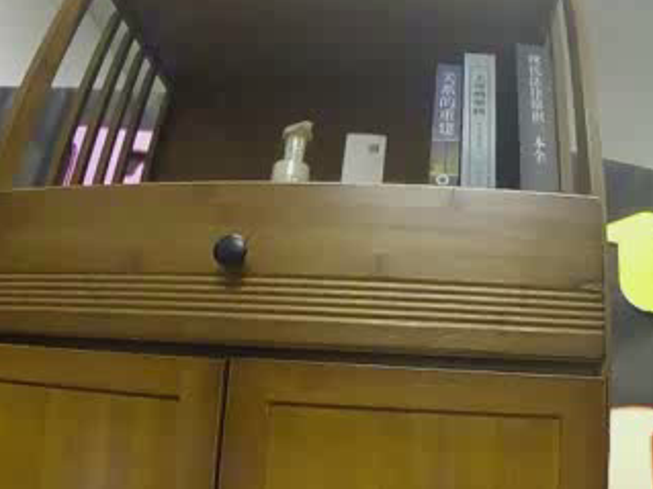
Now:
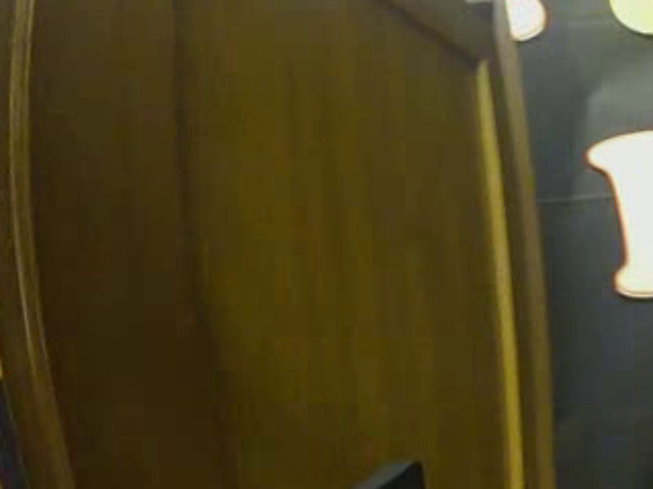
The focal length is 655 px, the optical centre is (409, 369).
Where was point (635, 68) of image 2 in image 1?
[633, 343]
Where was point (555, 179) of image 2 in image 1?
hidden
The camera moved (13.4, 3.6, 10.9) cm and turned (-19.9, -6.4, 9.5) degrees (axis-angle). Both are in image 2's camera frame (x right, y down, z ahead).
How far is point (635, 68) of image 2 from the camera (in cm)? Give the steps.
Match in image 1: (633, 343)
Lens distortion: too large to triangulate
Depth by eye ≈ 103.2 cm
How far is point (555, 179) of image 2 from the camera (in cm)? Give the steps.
Match in image 1: hidden, so can't triangulate
Depth by eye ≈ 106.6 cm
